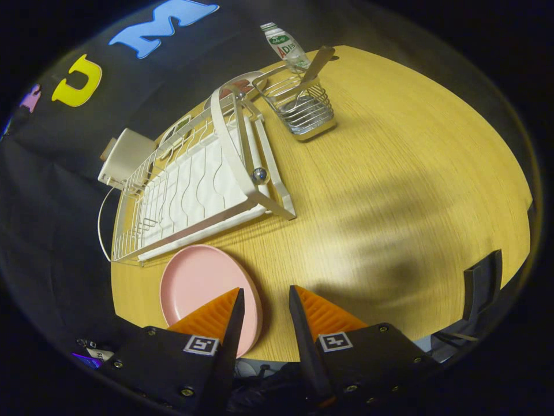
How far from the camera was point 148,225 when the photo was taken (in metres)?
0.372

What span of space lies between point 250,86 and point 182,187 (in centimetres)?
34.8

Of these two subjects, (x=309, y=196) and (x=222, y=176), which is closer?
(x=309, y=196)

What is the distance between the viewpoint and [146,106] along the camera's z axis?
19.36 inches

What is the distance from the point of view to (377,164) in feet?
0.625

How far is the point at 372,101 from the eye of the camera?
0.748 feet

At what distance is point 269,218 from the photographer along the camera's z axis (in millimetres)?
228

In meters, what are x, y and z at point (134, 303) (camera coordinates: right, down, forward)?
(-0.348, 0.269, 0.308)

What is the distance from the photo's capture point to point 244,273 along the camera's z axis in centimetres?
18.7

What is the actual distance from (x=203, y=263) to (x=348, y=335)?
220 millimetres

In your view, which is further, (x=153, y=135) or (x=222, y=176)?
(x=153, y=135)

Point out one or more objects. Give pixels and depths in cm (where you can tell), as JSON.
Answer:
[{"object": "pink plate", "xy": [199, 286], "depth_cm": 22.8}, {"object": "spoon", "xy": [314, 69]}, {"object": "cream box", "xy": [124, 156], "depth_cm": 41.6}, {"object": "wooden table", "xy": [398, 190], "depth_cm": 16.7}, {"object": "plastic water bottle", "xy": [286, 46]}, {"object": "white dish rack", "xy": [195, 185], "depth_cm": 33.5}]

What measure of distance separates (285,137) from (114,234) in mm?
754

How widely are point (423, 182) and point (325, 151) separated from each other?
0.431 ft

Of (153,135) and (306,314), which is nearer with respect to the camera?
(306,314)

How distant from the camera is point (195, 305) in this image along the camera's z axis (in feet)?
0.720

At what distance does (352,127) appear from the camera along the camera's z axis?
227 mm

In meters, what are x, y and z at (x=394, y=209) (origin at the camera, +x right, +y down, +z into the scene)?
(0.117, 0.000, 0.163)
